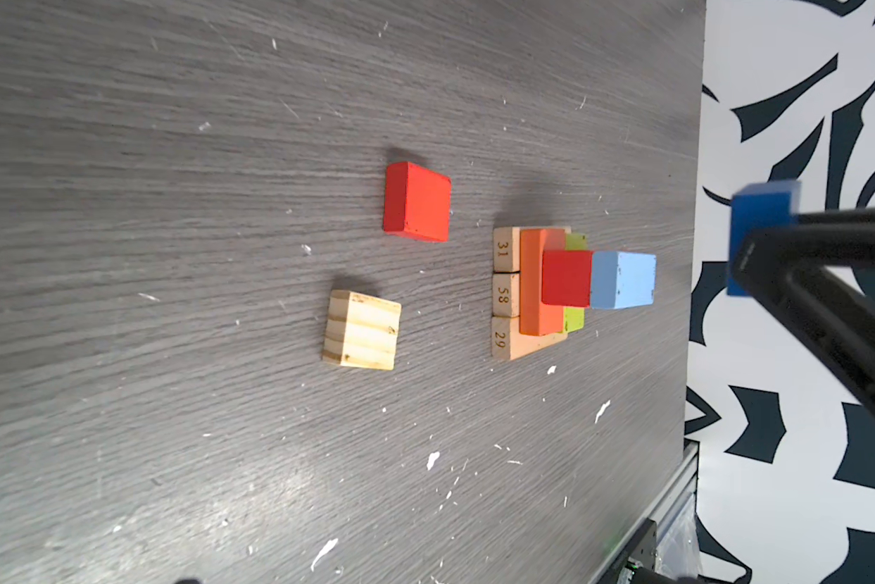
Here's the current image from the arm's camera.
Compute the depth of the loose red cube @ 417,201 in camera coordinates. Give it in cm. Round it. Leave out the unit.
22

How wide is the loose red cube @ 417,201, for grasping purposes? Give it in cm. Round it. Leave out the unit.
3

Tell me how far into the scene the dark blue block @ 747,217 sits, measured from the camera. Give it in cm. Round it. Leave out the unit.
14

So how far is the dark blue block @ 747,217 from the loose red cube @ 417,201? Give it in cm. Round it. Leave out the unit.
13

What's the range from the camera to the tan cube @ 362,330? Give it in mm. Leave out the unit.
201

